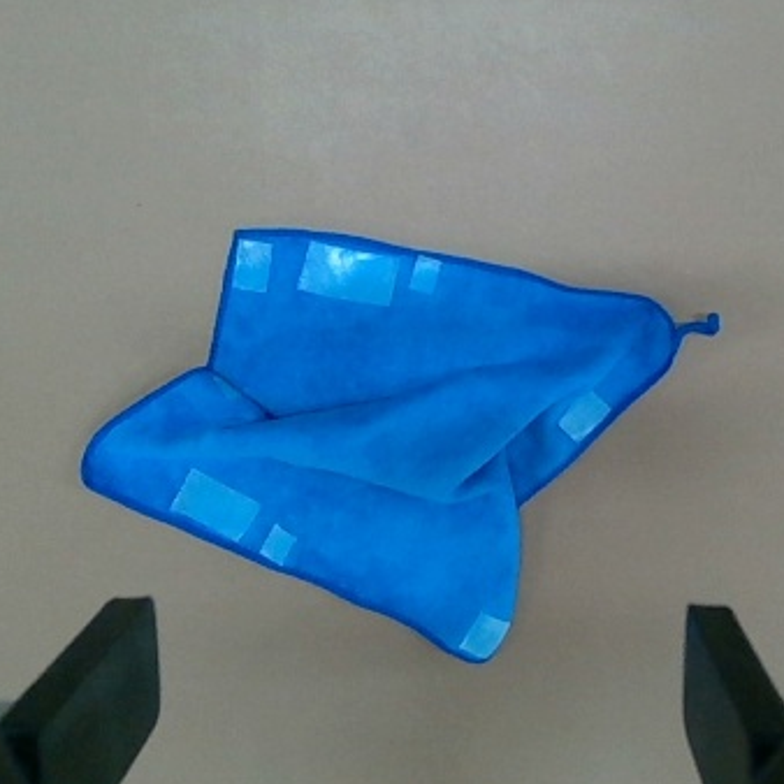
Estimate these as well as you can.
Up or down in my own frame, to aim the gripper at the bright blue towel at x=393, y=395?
down

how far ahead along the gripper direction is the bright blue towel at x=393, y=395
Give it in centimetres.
38.5 centimeters

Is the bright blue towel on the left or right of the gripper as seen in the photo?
left

